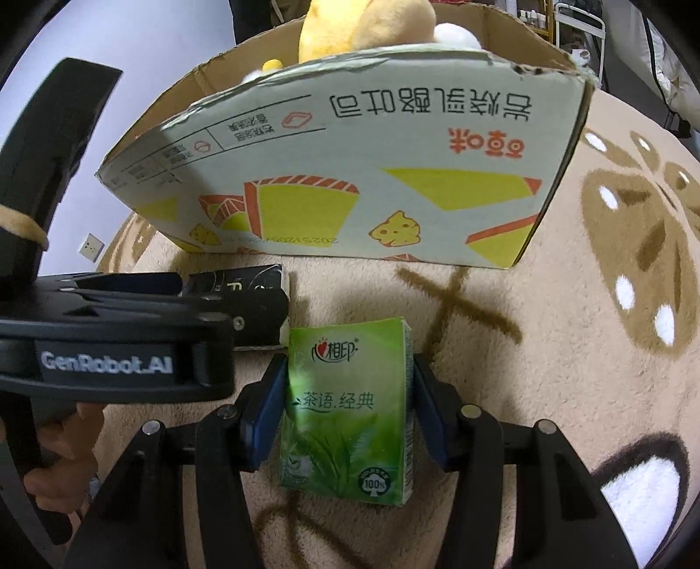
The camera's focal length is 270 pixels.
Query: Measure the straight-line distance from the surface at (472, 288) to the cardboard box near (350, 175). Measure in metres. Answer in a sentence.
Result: The straight-line distance between the surface at (472, 288) and the cardboard box near (350, 175) is 0.084 m.
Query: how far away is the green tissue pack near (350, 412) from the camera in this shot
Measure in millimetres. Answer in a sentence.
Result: The green tissue pack near (350, 412) has a depth from the camera of 89 mm.
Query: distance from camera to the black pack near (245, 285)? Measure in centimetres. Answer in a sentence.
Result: From the lens, the black pack near (245, 285) is about 14.0 cm away.
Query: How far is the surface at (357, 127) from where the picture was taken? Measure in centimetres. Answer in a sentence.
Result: The surface at (357, 127) appears at a camera distance of 7.0 cm.
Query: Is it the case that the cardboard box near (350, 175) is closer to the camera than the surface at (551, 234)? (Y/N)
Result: Y
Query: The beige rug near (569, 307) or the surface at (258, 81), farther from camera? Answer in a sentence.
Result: In this photo, of the beige rug near (569, 307) and the surface at (258, 81), the more distant one is the beige rug near (569, 307).
